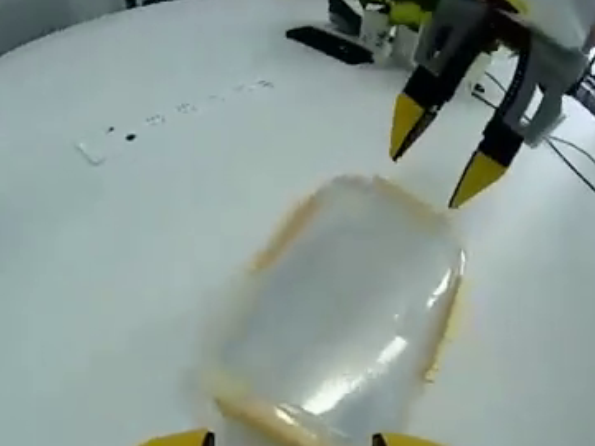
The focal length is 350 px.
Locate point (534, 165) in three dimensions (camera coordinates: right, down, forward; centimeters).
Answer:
(42.0, -11.9, 51.3)

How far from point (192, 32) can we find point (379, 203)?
576 millimetres

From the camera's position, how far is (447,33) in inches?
7.00

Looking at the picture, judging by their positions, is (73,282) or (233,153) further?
(233,153)

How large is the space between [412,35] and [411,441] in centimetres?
67.7

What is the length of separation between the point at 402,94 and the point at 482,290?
0.653 ft

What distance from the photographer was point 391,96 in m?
0.526

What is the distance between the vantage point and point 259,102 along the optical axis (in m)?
0.429

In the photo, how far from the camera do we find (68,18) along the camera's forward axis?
634mm

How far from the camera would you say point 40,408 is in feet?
0.522

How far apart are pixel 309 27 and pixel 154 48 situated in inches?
12.73

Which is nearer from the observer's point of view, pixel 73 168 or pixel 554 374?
pixel 554 374

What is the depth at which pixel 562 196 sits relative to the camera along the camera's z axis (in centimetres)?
47.4

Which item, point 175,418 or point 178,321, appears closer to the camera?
point 175,418

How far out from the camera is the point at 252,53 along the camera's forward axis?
54.4 cm

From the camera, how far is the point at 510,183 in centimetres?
44.0

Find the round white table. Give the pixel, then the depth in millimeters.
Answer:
(20, 277), 217 millimeters

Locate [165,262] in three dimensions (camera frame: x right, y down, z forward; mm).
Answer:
(-101, 28, 253)

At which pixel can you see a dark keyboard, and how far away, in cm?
(328, 41), 62.9 cm
